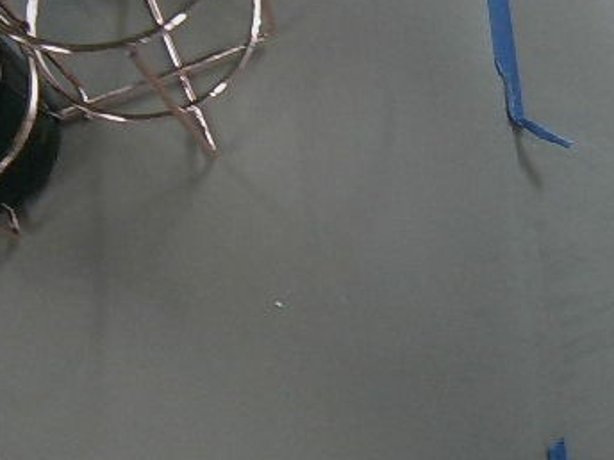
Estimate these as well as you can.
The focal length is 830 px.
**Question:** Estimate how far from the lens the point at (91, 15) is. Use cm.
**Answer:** 38.7 cm.

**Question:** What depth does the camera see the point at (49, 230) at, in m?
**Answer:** Close to 0.365 m.

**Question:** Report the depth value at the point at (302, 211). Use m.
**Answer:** Around 0.360 m.

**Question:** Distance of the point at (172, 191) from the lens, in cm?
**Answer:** Its depth is about 36.6 cm.

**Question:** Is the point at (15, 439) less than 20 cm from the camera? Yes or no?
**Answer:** No.

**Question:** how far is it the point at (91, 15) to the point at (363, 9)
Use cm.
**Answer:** 12.3 cm or so.

